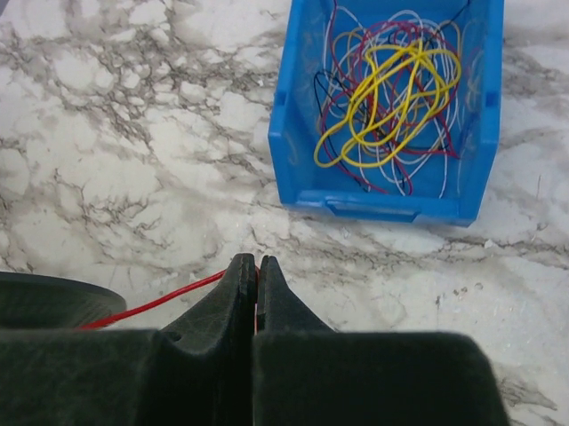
Operator: 0.47 metres: is the point at 388,209 farther than that from the camera? (yes/no)
Robot: No.
Operator: Say which is nearer to the lens: the point at 520,308 or the point at 244,43.
Robot: Of the point at 244,43 and the point at 520,308, the one nearer the lens is the point at 520,308.
Operator: Is the point at 501,345 less than 0.1 metres from the camera? (yes/no)
Robot: No.
Operator: Tell me which of the point at 484,118 and the point at 515,262 is more distant from the lens.
Robot: From the camera's viewpoint, the farther of the point at 484,118 and the point at 515,262 is the point at 515,262.
Operator: Estimate the distance from the camera to the point at 548,261.
Robot: The point at 548,261 has a depth from the camera of 0.318 metres.
